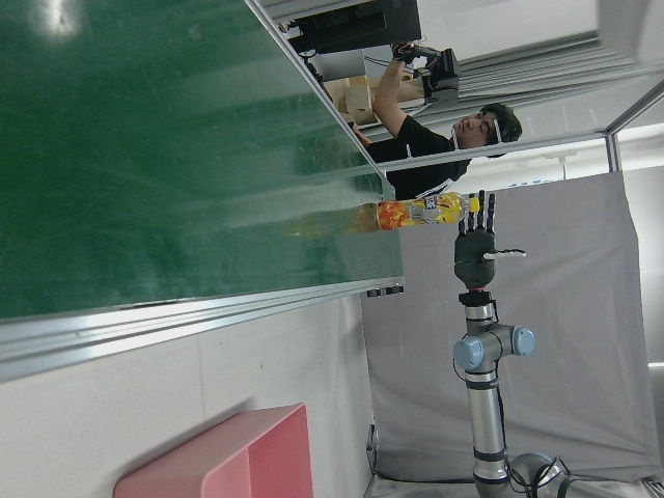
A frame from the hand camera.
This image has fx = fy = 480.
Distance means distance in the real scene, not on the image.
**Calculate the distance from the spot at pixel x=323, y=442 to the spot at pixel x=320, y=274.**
76.5 centimetres.

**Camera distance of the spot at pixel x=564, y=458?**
161.3 centimetres.

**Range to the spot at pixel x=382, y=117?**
192.9 centimetres.

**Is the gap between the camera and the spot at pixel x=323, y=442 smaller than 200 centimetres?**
Yes.

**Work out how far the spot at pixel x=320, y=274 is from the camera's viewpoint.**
55.3 centimetres.

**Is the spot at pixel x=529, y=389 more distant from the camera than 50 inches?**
Yes.

